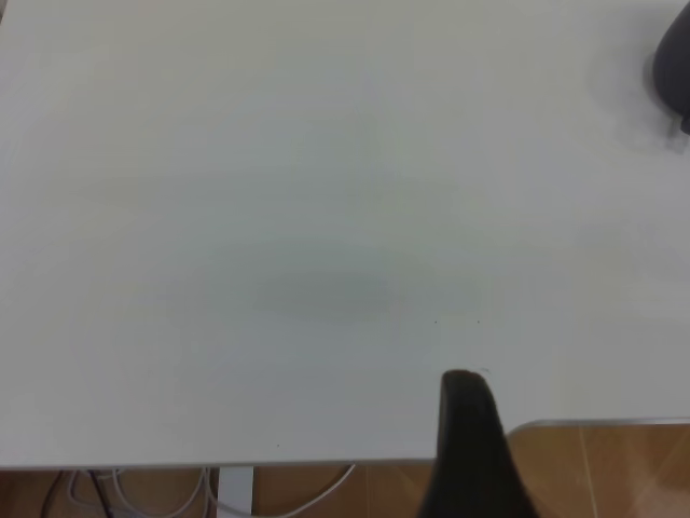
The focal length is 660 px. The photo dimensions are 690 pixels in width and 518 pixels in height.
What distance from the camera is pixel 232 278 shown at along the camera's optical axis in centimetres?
51.0

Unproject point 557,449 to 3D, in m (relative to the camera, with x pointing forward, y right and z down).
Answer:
(1.383, 0.427, 0.380)

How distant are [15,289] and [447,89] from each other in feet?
1.28

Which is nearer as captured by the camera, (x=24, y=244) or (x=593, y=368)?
(x=593, y=368)

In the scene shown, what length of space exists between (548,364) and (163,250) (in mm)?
305

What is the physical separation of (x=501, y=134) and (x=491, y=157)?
0.03m

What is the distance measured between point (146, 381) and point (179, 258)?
0.324 ft

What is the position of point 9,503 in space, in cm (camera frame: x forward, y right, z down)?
(129.4, -66.7, 46.0)

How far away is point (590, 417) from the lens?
0.47m

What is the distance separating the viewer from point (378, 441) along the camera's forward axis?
18.05 inches

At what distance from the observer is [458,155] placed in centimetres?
55.8

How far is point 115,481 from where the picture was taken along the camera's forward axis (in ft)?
4.25

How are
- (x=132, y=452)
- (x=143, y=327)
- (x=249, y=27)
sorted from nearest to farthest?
(x=132, y=452) → (x=143, y=327) → (x=249, y=27)

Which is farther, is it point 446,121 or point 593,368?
point 446,121

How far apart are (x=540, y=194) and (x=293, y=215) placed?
7.96 inches

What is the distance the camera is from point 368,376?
478 mm

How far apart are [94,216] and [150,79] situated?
14.2 cm

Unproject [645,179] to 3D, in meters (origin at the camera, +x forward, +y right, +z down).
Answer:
(0.548, 0.241, -0.072)

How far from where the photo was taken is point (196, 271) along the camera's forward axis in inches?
20.20

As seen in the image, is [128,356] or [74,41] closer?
[128,356]

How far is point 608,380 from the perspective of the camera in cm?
47.7

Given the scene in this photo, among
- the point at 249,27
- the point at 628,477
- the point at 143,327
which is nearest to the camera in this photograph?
the point at 143,327

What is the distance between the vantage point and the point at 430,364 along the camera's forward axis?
1.580ft
